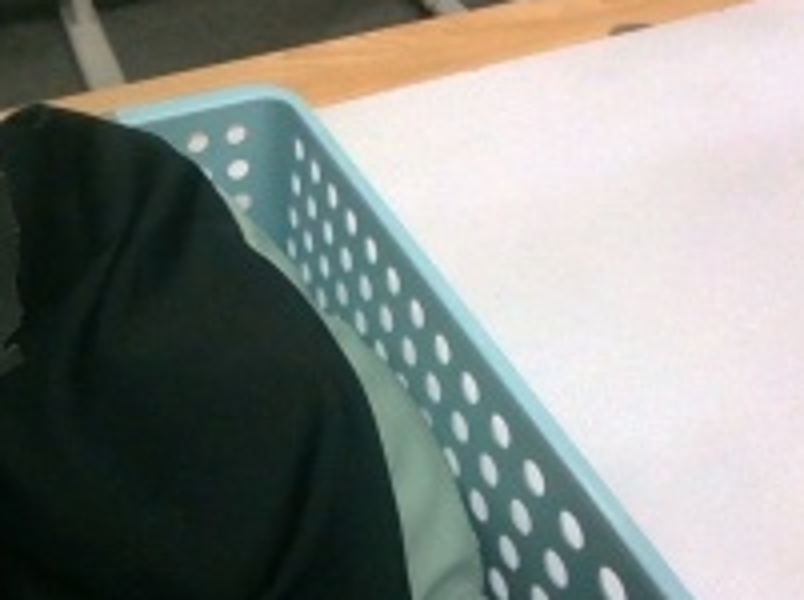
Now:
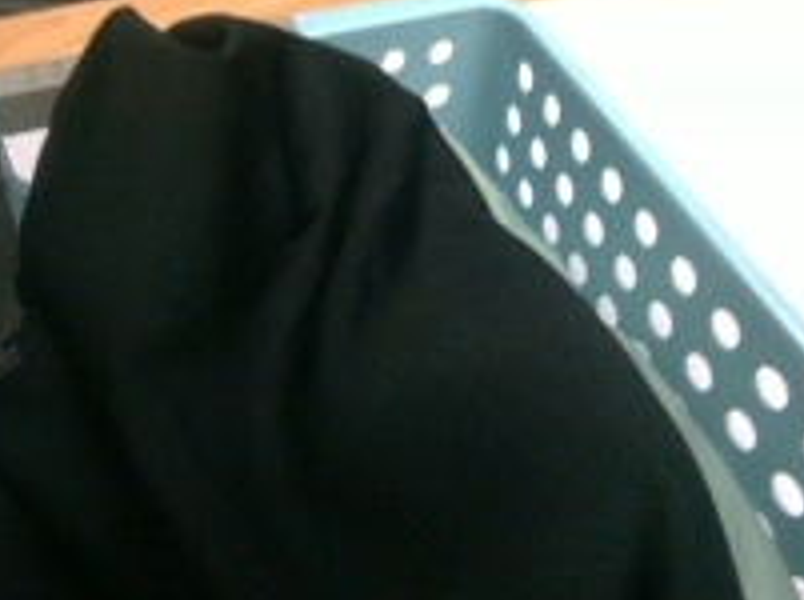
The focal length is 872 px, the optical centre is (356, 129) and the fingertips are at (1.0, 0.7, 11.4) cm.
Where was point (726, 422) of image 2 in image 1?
[451, 422]
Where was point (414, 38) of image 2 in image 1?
[213, 123]
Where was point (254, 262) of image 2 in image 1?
[55, 275]
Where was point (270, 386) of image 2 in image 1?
[62, 358]
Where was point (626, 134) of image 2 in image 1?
[357, 182]
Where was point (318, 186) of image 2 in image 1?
[109, 226]
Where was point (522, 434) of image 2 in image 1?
[238, 378]
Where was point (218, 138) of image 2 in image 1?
[29, 186]
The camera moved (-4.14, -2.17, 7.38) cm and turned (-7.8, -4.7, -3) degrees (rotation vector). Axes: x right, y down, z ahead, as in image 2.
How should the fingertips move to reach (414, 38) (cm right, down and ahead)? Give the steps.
Same point in image 1: (213, 123)
Lens distortion: small
With the camera's turn undone = (213, 123) rotated by (7.8, 4.7, 3) degrees = (288, -2)
Parallax in x = 288 - 414 = -126 px
Pixels from centre = 288 - 356 = -68 px
Depth = (focal length * move right - pixels from centre * move ahead) / parallax = (872 * (-4.14) - (-68) * 7.38) / (-126) = (-3610.08 - (-501.84)) / (-126) = -3108.24 / (-126) = 24.7 cm
Right of the camera = (x - centre x) * depth / focal length = (414 - 356) * 24.7 / 872 = 1.6 cm
Down from the camera = (y - centre y) * depth / focal length = (38 - 129) * 24.7 / 872 = -2.6 cm
Offset = (right, down, depth) - fingertips = (1.6, -2.6, 24.7) - (1.0, 0.7, 11.4) = (0.6, -3.3, 13.3) cm
Between the fingers? no
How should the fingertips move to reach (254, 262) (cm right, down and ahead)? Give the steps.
Same point in image 1: (55, 275)
Lens distortion: small
With the camera's turn undone = (55, 275) rotated by (7.8, 4.7, 3) degrees = (132, 139)
Parallax in y = 139 - 262 = -123 px
Pixels from centre = 139 - 129 = 10 px
Depth = (focal length * move down - pixels from centre * move ahead) / parallax = (872 * (-2.17) - 10 * 7.38) / (-123) = (-1892.24 - 73.8) / (-123) = -1966.04 / (-123) = 16.0 cm
Right of the camera = (x - centre x) * depth / focal length = (254 - 356) * 16.0 / 872 = -1.9 cm
Down from the camera = (y - centre y) * depth / focal length = (262 - 129) * 16.0 / 872 = 2.4 cm
Offset = (right, down, depth) - fingertips = (-1.9, 2.4, 16.0) - (1.0, 0.7, 11.4) = (-2.9, 1.7, 4.6) cm
Between the fingers? no
